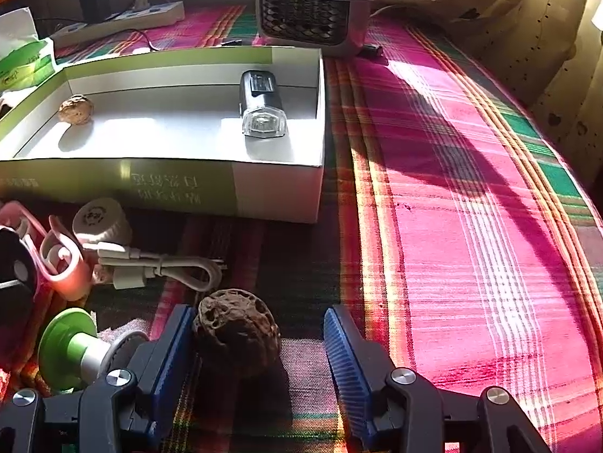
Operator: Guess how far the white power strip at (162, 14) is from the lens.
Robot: 16.3 in
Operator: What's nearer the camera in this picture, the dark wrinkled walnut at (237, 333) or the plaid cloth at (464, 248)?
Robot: The dark wrinkled walnut
